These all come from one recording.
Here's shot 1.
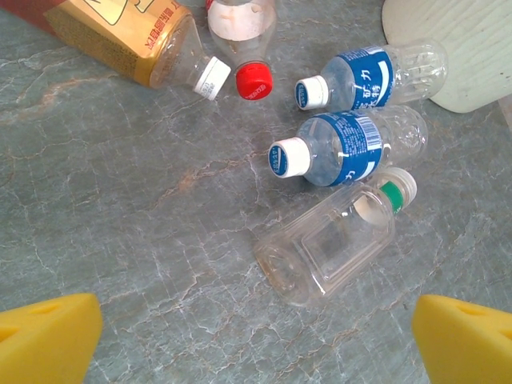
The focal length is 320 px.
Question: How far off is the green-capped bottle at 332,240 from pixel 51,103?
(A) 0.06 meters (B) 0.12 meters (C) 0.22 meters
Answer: (C)

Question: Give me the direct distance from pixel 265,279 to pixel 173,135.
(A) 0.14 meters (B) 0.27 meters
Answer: (A)

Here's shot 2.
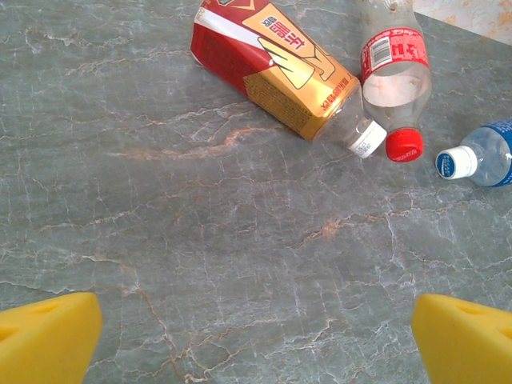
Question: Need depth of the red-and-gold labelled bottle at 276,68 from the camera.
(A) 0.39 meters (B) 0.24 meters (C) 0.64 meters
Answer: (B)

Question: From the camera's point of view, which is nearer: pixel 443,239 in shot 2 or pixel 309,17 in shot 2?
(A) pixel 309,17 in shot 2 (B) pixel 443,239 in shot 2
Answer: (B)

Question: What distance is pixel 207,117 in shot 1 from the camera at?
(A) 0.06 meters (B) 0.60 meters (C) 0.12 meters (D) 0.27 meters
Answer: (D)

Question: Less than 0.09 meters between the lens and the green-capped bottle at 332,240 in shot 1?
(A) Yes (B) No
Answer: (B)

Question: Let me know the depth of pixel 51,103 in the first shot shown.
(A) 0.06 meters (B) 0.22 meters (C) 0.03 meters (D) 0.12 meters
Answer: (B)

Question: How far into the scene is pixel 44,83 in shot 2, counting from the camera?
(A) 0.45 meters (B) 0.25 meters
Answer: (B)

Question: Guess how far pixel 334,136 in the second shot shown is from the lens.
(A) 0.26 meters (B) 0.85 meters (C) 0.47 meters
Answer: (A)

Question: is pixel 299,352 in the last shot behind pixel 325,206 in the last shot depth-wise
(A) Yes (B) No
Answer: (B)

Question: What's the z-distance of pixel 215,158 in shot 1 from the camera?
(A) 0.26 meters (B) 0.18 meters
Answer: (A)

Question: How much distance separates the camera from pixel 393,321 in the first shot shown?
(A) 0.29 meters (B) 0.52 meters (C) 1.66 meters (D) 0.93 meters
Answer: (A)

